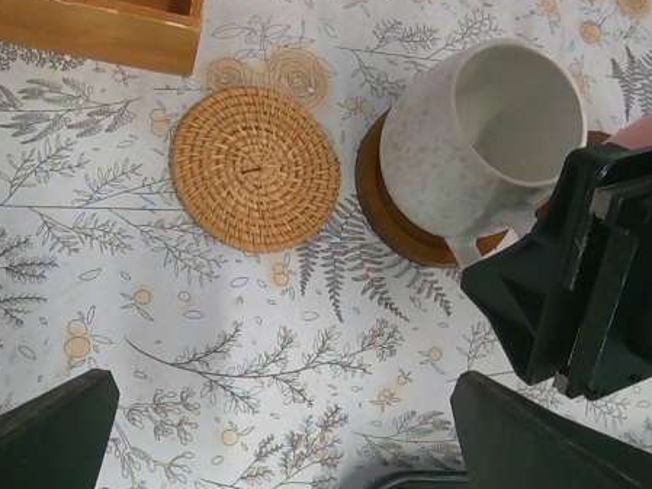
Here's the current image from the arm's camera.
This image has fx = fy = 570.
required lateral move for the coaster near (256, 173): left
the coaster near (256, 173) camera range: 0.324 m
